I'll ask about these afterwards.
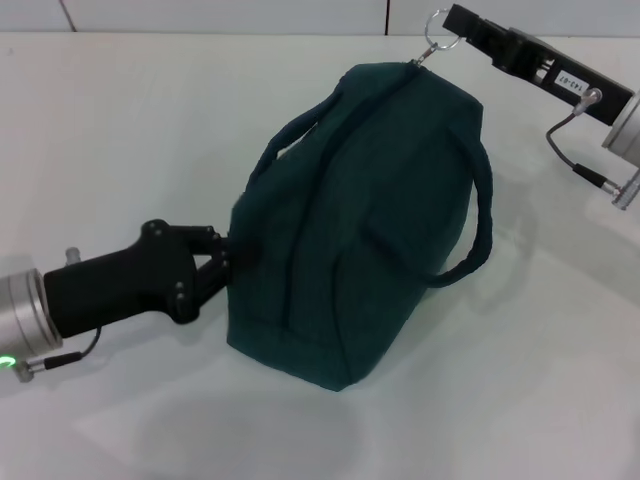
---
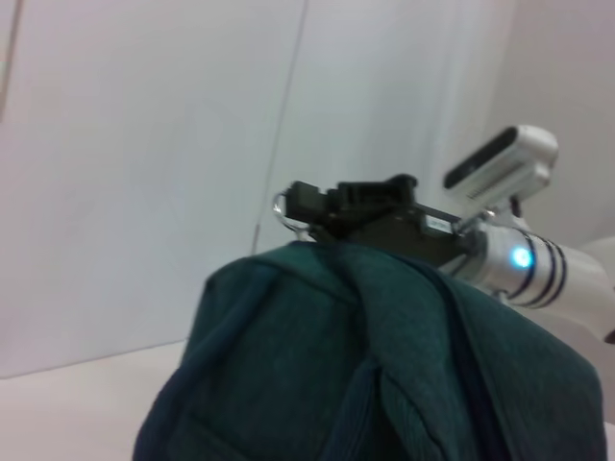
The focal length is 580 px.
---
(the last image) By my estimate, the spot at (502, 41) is 1.404 m from the camera.
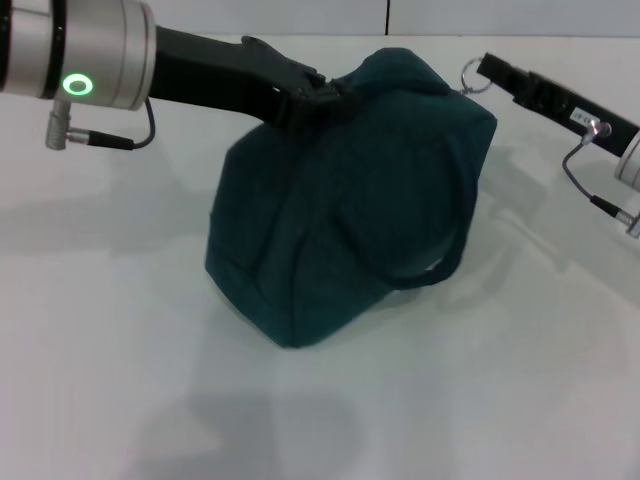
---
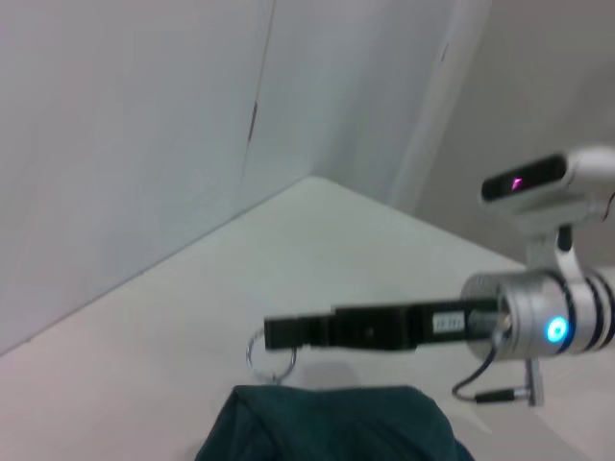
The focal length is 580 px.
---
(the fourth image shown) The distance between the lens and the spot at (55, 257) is 0.451 m.
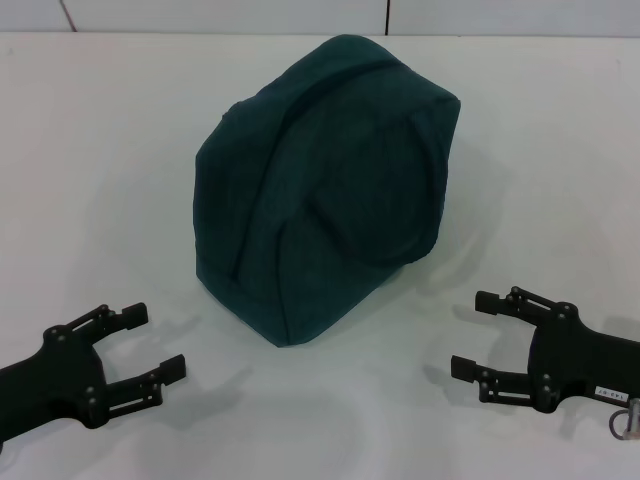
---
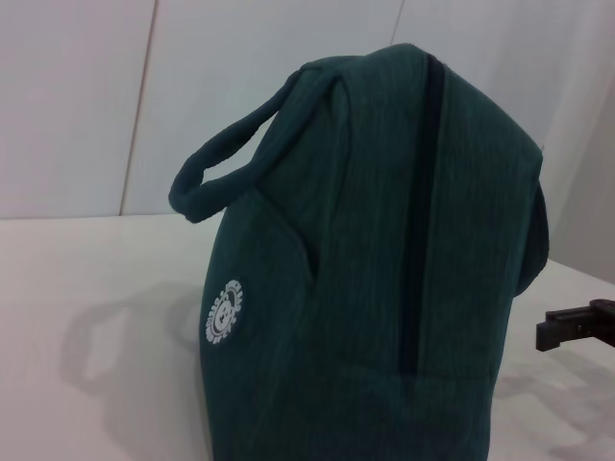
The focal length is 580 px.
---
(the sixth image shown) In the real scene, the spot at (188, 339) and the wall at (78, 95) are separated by 0.242 m, point to point.
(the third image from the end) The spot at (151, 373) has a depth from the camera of 0.473 m.
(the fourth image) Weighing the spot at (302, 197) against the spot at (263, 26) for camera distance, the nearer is the spot at (263, 26).
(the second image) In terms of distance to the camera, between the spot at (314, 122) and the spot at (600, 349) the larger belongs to the spot at (600, 349).
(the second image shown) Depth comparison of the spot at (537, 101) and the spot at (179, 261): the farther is the spot at (537, 101).
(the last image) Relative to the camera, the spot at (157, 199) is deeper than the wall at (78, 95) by 0.101 m.
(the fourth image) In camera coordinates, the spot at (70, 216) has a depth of 0.445 m.
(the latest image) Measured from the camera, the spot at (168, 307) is 0.420 m away.
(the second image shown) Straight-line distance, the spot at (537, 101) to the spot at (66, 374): 1.192 m.
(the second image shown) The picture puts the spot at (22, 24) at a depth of 0.409 m.
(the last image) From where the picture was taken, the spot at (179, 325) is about 0.401 m away.
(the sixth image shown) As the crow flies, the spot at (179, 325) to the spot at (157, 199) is 0.226 m.
